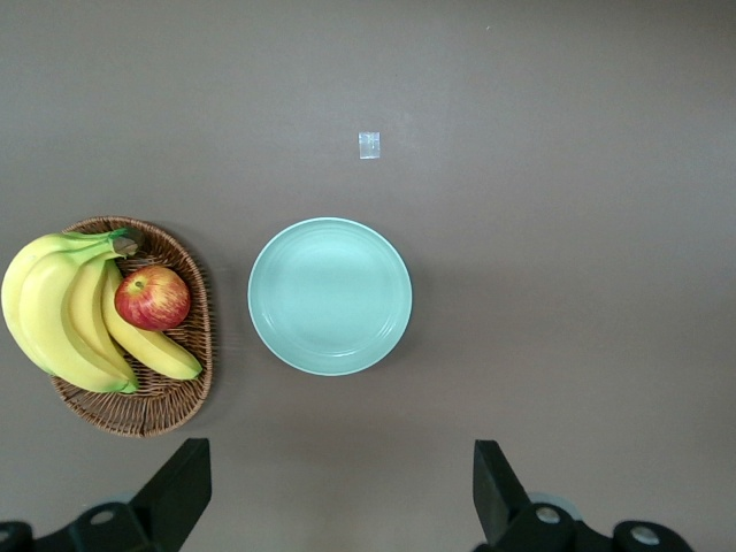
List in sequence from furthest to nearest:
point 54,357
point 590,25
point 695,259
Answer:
1. point 695,259
2. point 590,25
3. point 54,357

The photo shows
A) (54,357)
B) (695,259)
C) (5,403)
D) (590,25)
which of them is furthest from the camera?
(5,403)

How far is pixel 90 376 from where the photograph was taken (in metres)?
0.483

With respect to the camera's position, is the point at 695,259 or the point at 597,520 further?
the point at 597,520

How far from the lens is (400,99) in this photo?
1.687 ft

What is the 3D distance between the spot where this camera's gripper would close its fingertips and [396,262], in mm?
383

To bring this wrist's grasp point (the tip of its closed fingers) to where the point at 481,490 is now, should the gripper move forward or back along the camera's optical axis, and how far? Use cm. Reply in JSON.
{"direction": "back", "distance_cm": 2.5}

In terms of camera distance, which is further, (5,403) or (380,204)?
(5,403)

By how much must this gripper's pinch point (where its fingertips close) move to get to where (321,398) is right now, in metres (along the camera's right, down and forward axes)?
(-0.056, 0.094, 0.429)

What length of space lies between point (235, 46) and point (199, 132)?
106mm

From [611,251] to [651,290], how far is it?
76 millimetres

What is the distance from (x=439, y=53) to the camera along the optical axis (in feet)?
1.652

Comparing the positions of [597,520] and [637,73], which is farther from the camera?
[597,520]

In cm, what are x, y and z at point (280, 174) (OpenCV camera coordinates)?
(-11.0, -12.8, 53.3)

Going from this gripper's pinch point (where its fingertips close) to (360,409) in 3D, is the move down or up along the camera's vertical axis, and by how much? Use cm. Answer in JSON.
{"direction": "down", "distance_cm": 11.0}

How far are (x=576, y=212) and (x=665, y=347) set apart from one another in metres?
0.220

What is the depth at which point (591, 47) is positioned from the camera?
50.1cm

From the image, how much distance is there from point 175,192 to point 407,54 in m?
0.319

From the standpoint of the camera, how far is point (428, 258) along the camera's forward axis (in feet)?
1.818

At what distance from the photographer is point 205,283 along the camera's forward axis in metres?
0.561

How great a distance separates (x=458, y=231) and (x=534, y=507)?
0.458 metres

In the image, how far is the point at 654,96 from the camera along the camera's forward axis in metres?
0.512

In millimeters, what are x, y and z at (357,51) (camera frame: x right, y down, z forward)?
(-17, -261, 504)

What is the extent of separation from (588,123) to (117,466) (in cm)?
75.9

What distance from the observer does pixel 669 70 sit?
506mm

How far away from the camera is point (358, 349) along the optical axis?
0.570 m

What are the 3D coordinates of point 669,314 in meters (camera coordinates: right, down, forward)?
(0.383, 0.043, 0.567)
